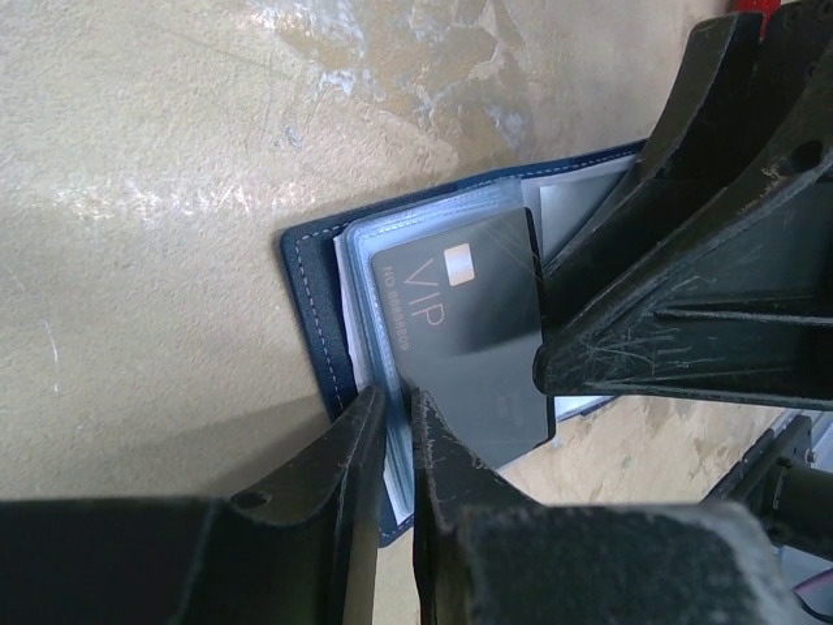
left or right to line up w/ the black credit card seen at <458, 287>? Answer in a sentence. To line up with the black credit card seen at <458, 287>, the gripper must shift right.
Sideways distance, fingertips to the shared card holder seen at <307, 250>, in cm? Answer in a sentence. To be in line with the shared card holder seen at <307, 250>, the fingertips should slide 2.2 centimeters left.
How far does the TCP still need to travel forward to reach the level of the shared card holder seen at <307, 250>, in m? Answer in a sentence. The along-axis distance from the fingertips to the shared card holder seen at <307, 250> works out to 0.020 meters.
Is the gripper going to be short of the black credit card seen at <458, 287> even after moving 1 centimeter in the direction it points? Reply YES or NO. YES.
